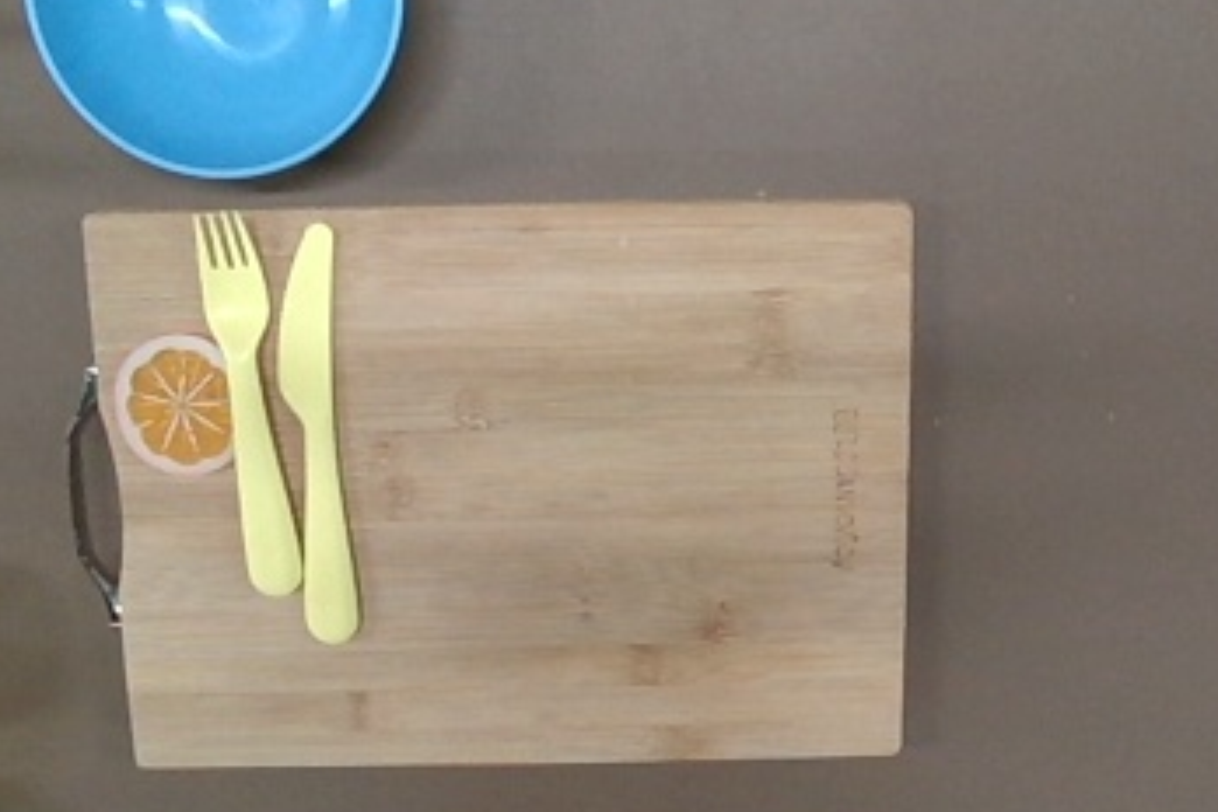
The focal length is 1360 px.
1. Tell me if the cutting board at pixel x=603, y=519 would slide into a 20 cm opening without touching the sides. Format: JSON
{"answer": false}
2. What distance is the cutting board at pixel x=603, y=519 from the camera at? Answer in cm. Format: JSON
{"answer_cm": 56.1}
